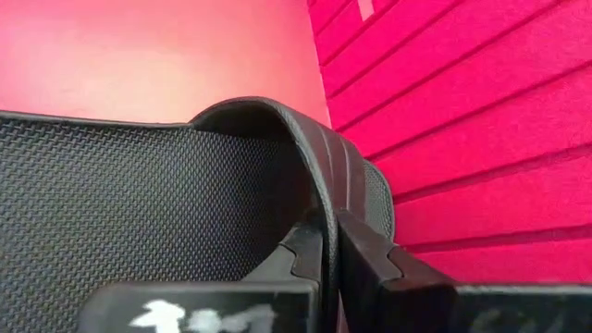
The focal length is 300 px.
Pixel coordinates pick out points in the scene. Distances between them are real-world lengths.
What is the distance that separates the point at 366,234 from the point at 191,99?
140 millimetres

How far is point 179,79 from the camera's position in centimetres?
17.7

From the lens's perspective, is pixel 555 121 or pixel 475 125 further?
pixel 475 125

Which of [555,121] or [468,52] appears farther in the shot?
[468,52]

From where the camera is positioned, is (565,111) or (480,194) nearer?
(565,111)

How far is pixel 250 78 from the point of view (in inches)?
8.16

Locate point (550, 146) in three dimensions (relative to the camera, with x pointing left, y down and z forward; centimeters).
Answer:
(-11.3, -1.0, 13.2)

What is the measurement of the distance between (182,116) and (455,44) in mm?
158

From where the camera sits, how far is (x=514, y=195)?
0.472 ft

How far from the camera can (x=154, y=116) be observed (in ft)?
0.531

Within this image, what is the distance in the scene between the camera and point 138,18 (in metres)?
0.172

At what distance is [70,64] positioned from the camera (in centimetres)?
14.5

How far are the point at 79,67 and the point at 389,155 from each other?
18.3cm

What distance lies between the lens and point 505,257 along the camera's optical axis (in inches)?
5.78

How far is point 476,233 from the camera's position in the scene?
0.157 m

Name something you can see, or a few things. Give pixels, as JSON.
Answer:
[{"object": "black slide", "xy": [277, 129]}]

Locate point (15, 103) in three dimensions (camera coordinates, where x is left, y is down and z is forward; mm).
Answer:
(123, -28, 129)
